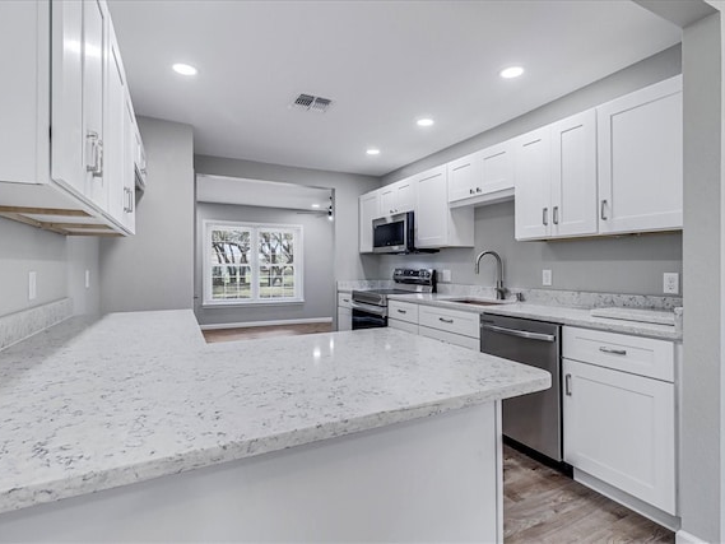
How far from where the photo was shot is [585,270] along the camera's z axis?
276cm

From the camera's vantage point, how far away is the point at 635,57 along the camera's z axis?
7.81ft

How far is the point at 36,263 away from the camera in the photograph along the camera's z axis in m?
1.77

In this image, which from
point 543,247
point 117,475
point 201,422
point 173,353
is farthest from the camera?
point 543,247

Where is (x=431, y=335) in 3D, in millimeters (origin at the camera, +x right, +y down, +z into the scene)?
(585, 539, 3361)

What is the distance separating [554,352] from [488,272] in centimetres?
152

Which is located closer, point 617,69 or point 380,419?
point 380,419

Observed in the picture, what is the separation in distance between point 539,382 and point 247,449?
712 millimetres

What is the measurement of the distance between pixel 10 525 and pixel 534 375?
106 cm

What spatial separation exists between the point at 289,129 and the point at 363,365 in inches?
119

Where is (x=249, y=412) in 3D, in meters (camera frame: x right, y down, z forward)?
(-0.22, 0.27, 0.76)

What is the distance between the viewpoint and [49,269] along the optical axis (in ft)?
6.48

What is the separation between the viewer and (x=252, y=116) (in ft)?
10.9

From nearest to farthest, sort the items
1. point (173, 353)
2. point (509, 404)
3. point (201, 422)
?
point (201, 422) < point (173, 353) < point (509, 404)

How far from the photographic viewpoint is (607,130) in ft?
7.52

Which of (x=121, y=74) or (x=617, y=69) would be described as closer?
(x=121, y=74)

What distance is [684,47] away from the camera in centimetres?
167

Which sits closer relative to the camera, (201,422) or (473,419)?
(201,422)

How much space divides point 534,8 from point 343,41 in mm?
1003

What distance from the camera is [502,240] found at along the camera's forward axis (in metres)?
3.50

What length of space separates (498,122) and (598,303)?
174cm

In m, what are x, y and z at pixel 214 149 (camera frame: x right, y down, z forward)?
(-1.56, -1.29, 4.22)

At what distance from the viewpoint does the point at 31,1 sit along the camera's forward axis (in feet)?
2.56
